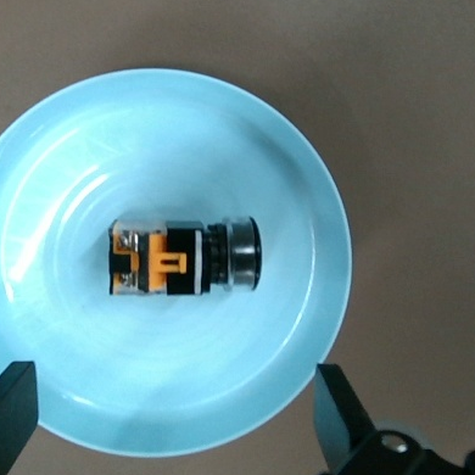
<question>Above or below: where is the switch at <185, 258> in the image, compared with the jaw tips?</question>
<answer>Above</answer>
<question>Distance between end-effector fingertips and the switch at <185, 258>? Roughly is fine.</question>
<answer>Approximately 2 inches</answer>
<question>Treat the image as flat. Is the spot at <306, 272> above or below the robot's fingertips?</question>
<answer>Above</answer>
